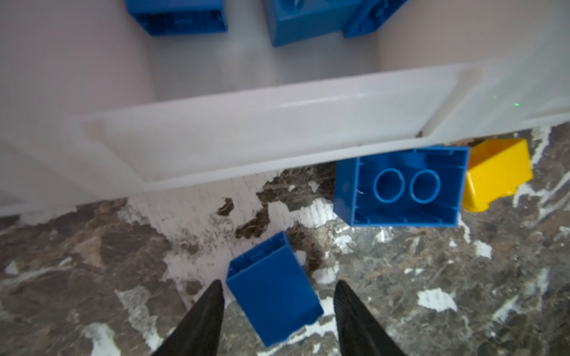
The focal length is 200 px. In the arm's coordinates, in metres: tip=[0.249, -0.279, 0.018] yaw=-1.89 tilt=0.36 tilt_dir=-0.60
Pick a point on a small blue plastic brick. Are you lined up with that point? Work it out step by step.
Small blue plastic brick: at (272, 289)
Where the gripper would land: (276, 293)
Error right in the picture ≈ -0.002 m
Error up in the picture ≈ 0.006 m
Picture right, in the arm's axes = (cos(yaw), sin(yaw)) = (cos(-1.89), sin(-1.89)) = (-0.314, -0.949)
Picture up, in the arm's axes = (-sin(yaw), cos(yaw)) = (0.949, -0.314)
Move = error right × picture right + error up × picture up = -0.002 × (-0.314, -0.949) + 0.006 × (0.949, -0.314) = (0.006, 0.000) m
Target = tip + move = (0.249, -0.279) + (0.006, 0.000) = (0.255, -0.279) m
Distance to move = √(0.006² + 0.000²) = 0.006 m
Lined up (within 0.02 m)? 0.006 < 0.02, so yes
